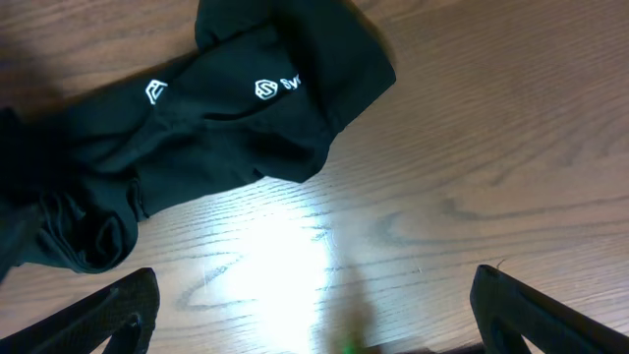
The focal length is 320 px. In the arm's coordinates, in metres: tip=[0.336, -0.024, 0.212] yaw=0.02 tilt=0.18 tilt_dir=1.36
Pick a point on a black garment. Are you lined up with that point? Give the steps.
Black garment: pixel (125, 156)
Where the gripper would land: (303, 159)
Gap right in the image ~ -0.156 m
Gap up in the image ~ 0.004 m
Image right, in the arm's axes = (cos(yaw), sin(yaw)) = (cos(0.02), sin(0.02)) = (1.000, 0.020)
Image up, in the arm's axes = (-sin(yaw), cos(yaw)) = (-0.020, 1.000)
Move = gap right * image right + gap up * image up = -0.156 * (1.000, 0.020) + 0.004 * (-0.020, 1.000) = (-0.156, 0.001) m
New position = tip + move = (0.336, -0.024) + (-0.156, 0.001) = (0.180, -0.023) m
Distance to move = sqrt((-0.156)**2 + 0.001**2) = 0.156 m
Lined up (within 0.02 m)? 0.156 >= 0.02, so no
